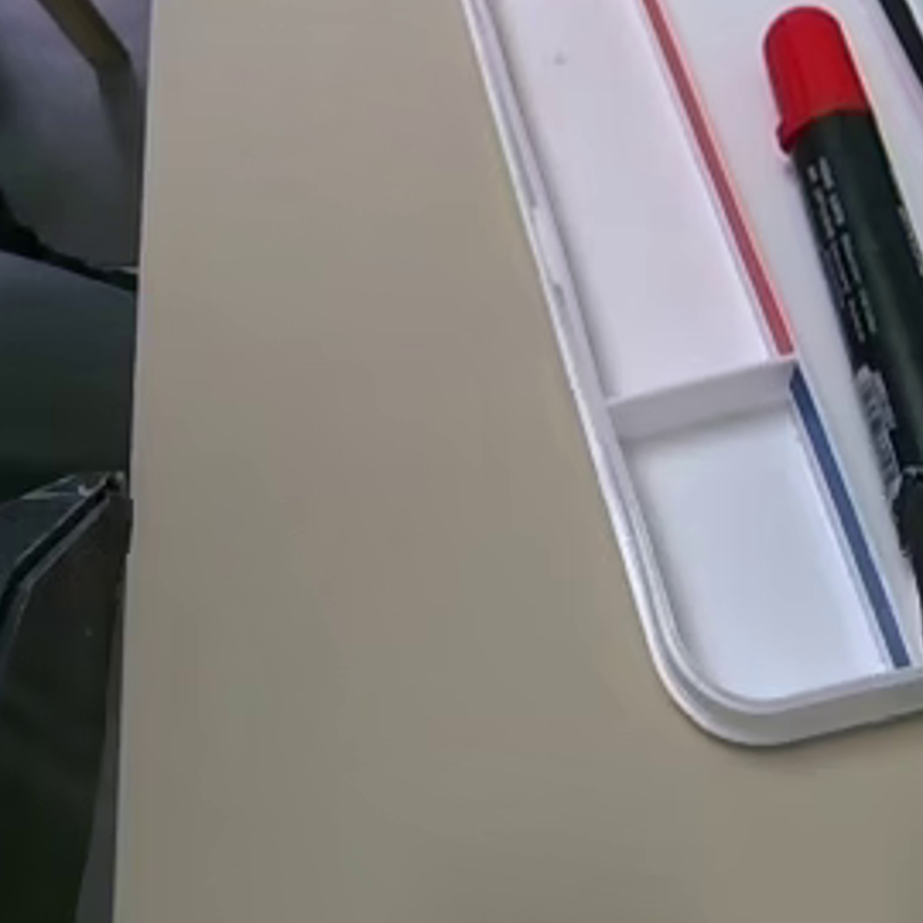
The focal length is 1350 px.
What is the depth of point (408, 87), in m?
0.30
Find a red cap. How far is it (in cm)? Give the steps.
Pixel: (811, 59)
Edges: (773, 85), (850, 57)
Size in the image = √((850 - 773)² + (85 - 57)²) = 82 px
Actual size ≈ 1.6 cm
Distance = focal length · actual size / size in the image = 1350 · 1.6 / 82 = 26.3 cm
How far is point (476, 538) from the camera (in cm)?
24.5
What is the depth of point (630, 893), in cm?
21.2
